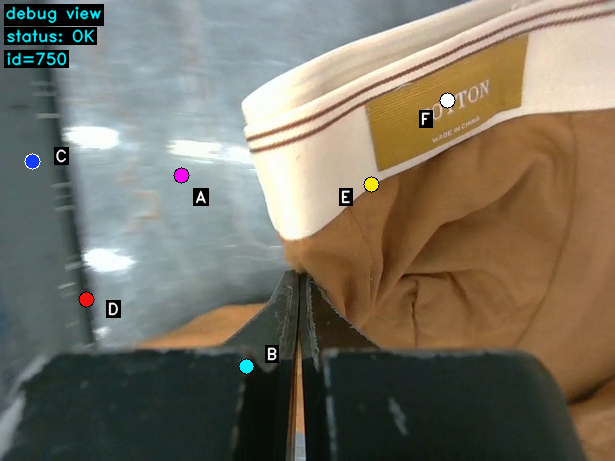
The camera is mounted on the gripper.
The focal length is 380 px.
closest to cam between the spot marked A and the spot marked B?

the spot marked B

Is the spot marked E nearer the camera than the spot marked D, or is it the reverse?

the spot marked E

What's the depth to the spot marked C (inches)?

approximately 6.9 inches

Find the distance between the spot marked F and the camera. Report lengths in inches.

approximately 4.7 inches

